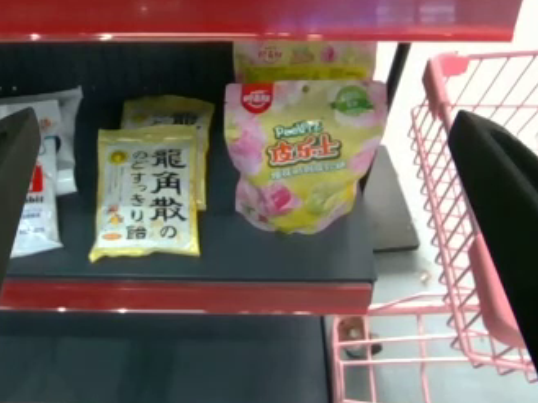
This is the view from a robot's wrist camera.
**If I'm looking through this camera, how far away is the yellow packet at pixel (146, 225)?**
66.7 cm.

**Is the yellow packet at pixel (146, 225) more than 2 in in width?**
Yep.

